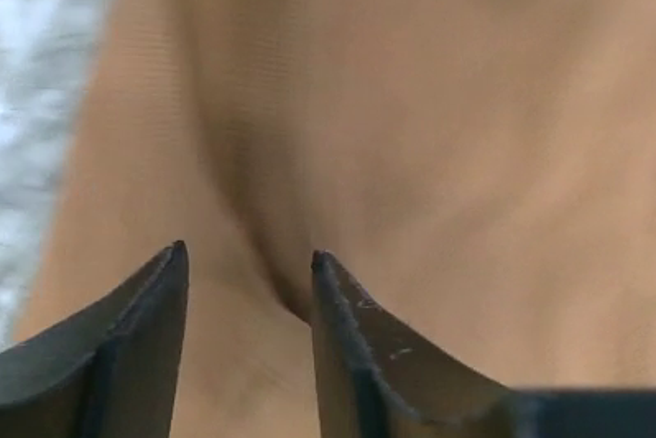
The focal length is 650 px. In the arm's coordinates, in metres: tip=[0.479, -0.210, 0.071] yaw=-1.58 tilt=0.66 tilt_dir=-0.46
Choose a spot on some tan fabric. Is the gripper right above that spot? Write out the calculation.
Tan fabric: at (457, 38)
Where the gripper would land: (205, 203)
Gap right in the picture ≈ 0.078 m
Gap up in the picture ≈ 0.047 m
Picture right, in the arm's axes = (cos(yaw), sin(yaw)) = (cos(-1.58), sin(-1.58)) = (-0.009, -1.000)
Picture up, in the arm's axes = (-sin(yaw), cos(yaw)) = (1.000, -0.009)
Move = gap right × picture right + gap up × picture up = 0.078 × (-0.009, -1.000) + 0.047 × (1.000, -0.009) = (0.046, -0.078) m
New position = tip + move = (0.479, -0.210) + (0.046, -0.078) = (0.525, -0.288) m
Length of the move = √(0.046² + (-0.078)²) = 0.091 m
Lined up (within 0.02 m)? 0.091 ≥ 0.02, so no
